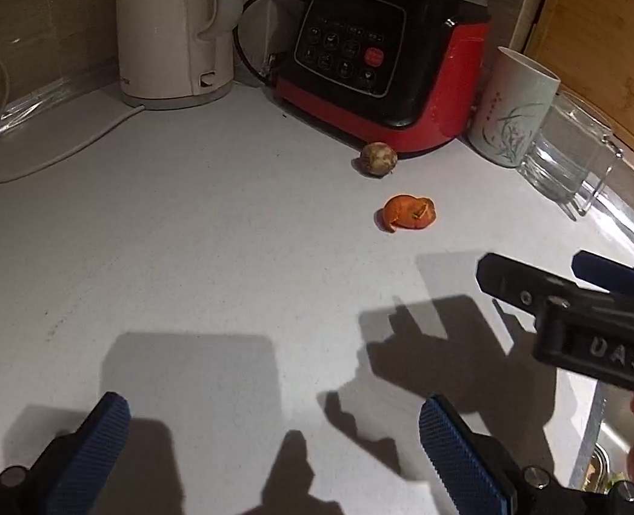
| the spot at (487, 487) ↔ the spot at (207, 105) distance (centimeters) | 44.9 |
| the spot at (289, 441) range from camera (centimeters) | 17.9 |
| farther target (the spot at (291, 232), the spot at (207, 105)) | spot at (207, 105) |
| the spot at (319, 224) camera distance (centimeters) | 29.3 |
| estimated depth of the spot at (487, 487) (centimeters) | 6.9 |
